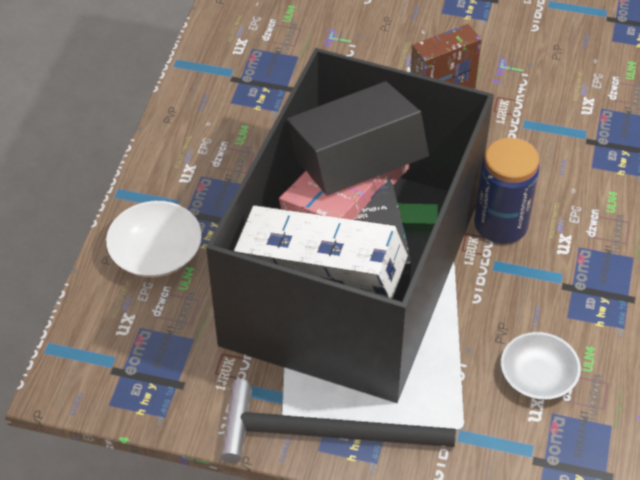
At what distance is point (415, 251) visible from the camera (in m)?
1.898

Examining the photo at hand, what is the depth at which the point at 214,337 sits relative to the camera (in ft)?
5.951

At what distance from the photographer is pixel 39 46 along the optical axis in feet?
10.061

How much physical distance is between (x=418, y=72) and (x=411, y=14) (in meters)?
0.321

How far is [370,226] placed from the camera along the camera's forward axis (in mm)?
1635

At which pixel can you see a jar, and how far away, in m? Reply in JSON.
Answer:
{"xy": [506, 190], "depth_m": 1.814}

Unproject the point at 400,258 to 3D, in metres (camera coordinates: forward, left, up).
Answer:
(1.656, -0.101, -0.023)

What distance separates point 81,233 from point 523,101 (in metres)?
1.051

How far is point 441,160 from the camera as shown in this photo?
192.2cm

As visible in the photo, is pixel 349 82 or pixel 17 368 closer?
pixel 349 82

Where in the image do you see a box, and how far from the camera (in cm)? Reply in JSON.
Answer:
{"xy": [326, 248], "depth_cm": 163.6}

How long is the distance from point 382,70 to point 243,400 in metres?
0.493

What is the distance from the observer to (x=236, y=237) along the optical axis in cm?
172.1

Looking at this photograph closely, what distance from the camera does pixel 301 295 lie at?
5.355 ft

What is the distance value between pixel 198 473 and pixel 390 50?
2.734ft

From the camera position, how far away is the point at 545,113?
81.68 inches

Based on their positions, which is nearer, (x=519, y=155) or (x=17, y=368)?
(x=519, y=155)

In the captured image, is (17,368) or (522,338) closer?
(522,338)

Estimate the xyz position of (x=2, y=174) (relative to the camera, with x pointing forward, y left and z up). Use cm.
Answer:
(282.2, 68.0, 14.0)
